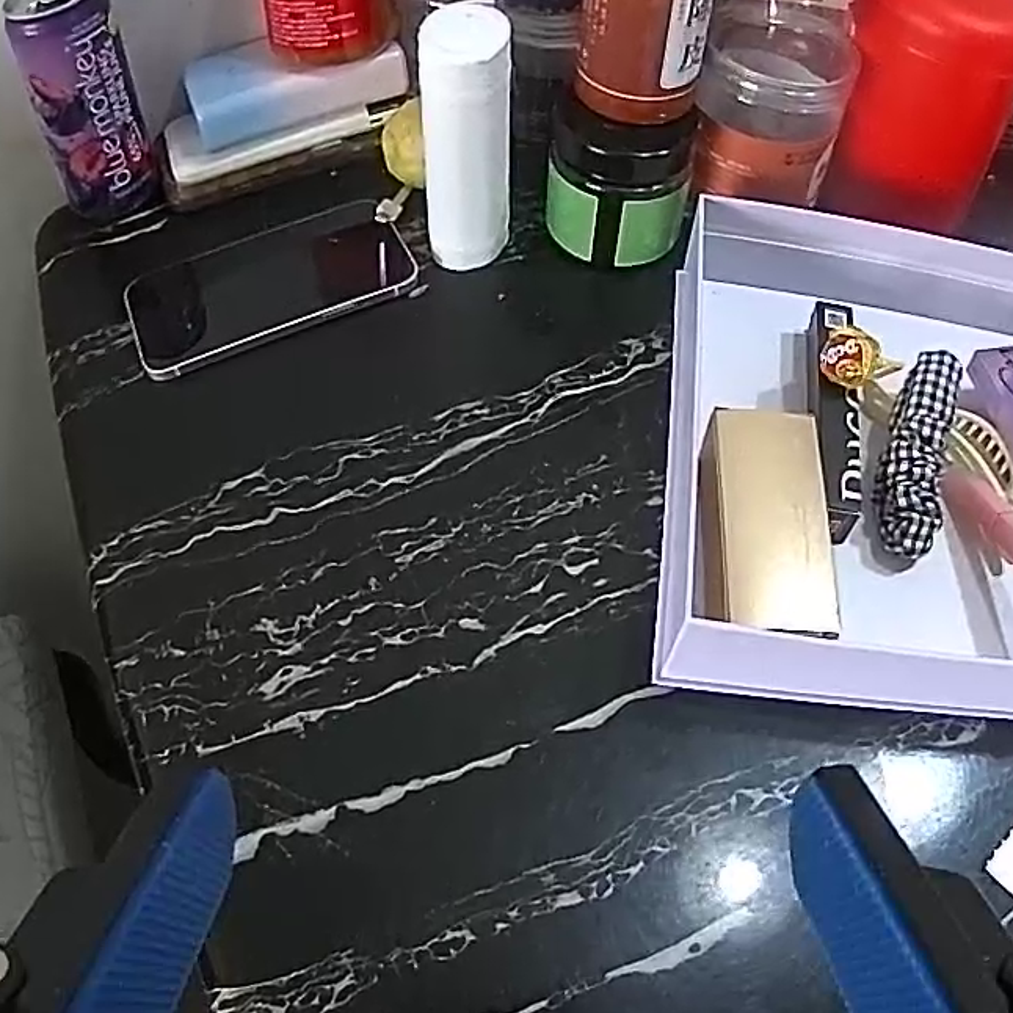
**If every pixel's y were replaced by height minus y, which side would the phone land on, left or right?**
left

**With y measured upward from the image's bottom edge, which of the white bottle located at [468, 47] or the phone comes first when sorting by y descending?**
the white bottle

**Is it untrue that the white bottle located at [468, 47] is not left of the phone?**
no

